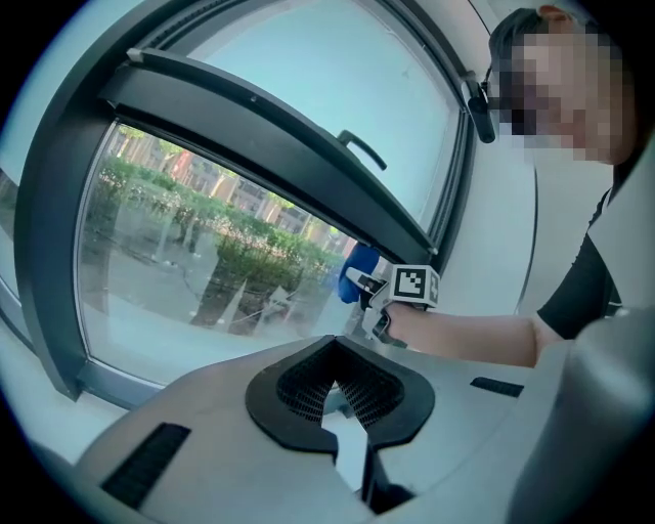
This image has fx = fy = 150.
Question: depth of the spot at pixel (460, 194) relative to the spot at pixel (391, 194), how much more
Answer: 15.1 cm.

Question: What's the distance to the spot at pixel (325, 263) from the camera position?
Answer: It's 40.6 cm away.

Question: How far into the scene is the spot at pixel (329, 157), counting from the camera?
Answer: Roughly 22.5 cm.

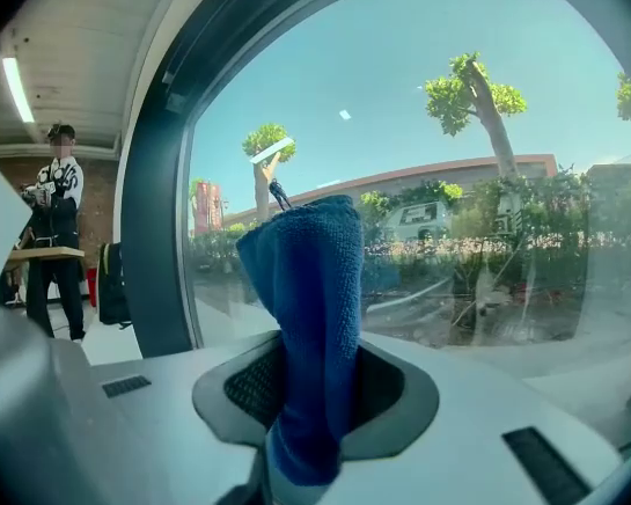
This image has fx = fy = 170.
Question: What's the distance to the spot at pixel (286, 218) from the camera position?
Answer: It's 8.2 cm away.

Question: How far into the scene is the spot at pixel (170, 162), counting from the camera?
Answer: Roughly 30.5 cm.

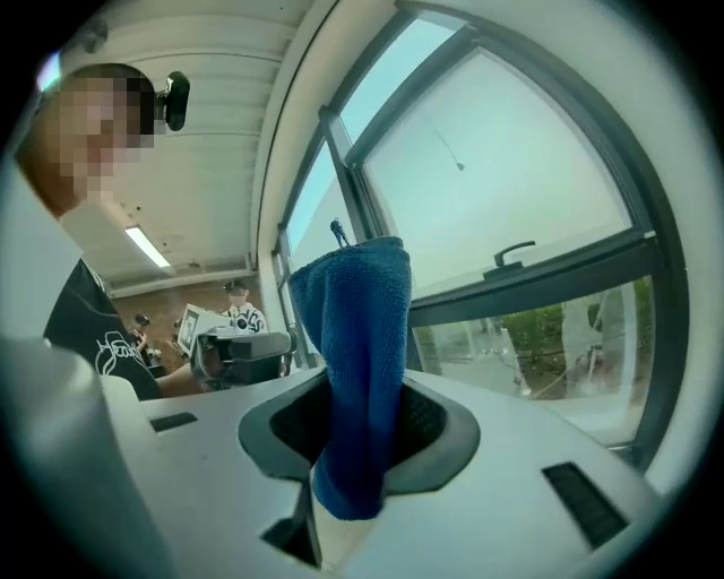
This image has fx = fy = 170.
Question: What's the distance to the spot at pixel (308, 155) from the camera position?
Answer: It's 132.7 cm away.

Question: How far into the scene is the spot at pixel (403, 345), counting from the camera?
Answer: Roughly 7.4 cm.

